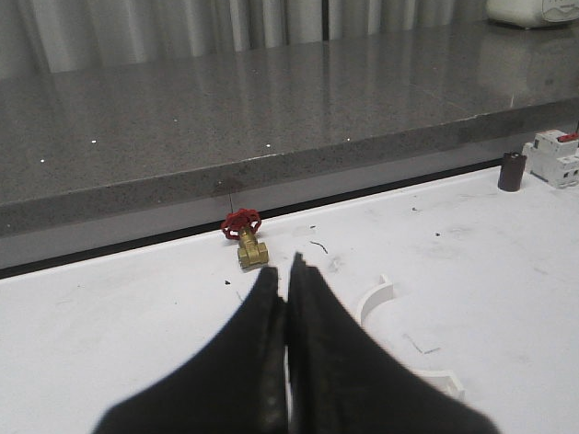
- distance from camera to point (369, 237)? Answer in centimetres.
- roughly 58.3 cm
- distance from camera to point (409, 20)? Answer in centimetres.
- roughly 120.2 cm
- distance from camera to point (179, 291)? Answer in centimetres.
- roughly 51.9 cm
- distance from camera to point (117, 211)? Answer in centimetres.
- roughly 56.3 cm
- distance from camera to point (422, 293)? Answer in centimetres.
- roughly 49.1 cm
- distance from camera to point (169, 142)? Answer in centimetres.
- roughly 64.5 cm
